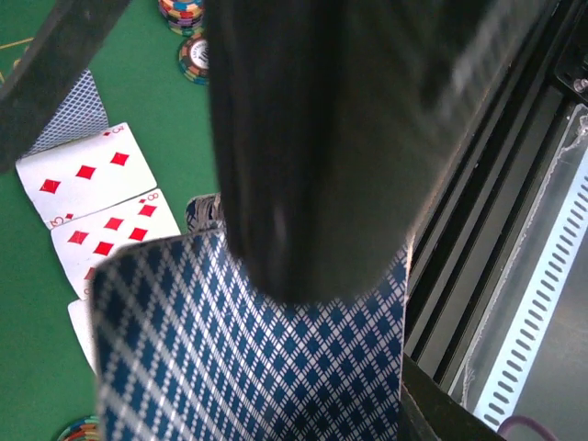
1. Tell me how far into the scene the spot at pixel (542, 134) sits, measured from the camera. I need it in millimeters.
around 387 millimeters
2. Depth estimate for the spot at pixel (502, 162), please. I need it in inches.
around 14.6 inches
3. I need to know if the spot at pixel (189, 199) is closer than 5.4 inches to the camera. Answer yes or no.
no
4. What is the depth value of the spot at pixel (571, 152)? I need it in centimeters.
around 39.2 centimeters
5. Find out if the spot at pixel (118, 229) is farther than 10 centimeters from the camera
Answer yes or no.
yes
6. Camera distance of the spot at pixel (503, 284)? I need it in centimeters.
around 35.1 centimeters
